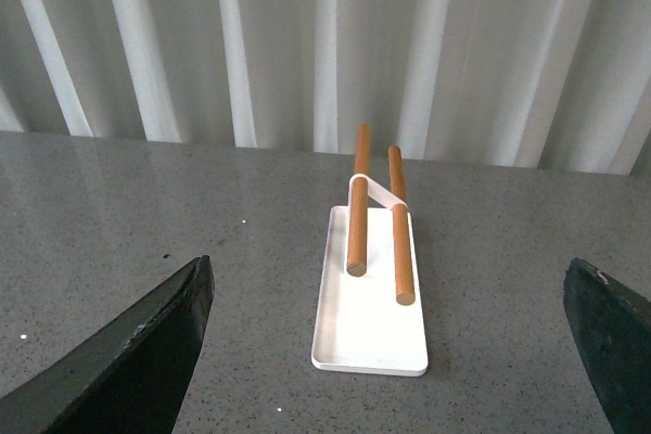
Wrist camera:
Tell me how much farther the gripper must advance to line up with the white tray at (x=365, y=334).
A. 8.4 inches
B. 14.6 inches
A.

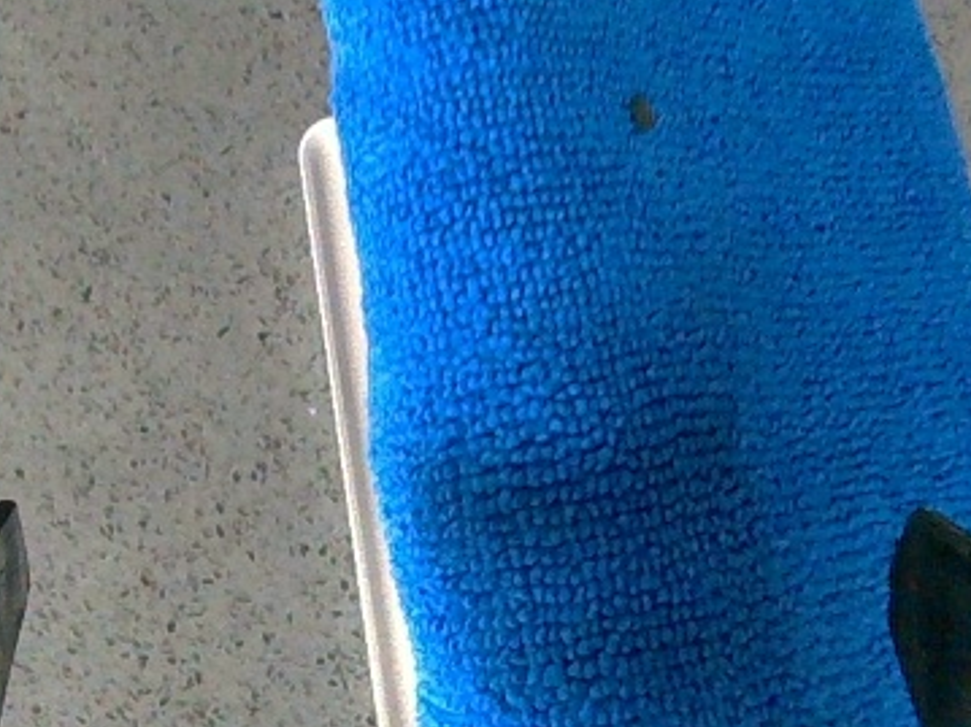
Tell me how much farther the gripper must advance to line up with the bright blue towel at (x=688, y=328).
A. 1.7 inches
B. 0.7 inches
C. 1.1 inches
C.

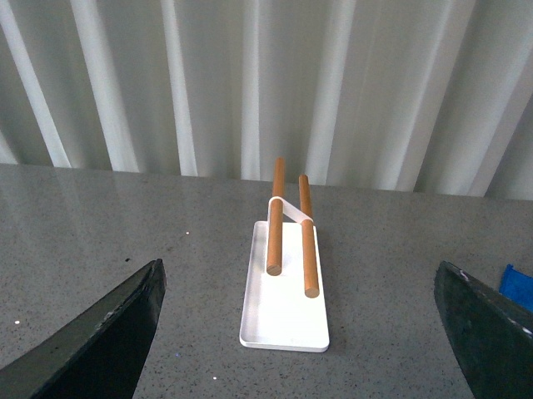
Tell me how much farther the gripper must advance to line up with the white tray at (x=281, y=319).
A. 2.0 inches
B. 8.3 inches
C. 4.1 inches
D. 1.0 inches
B.

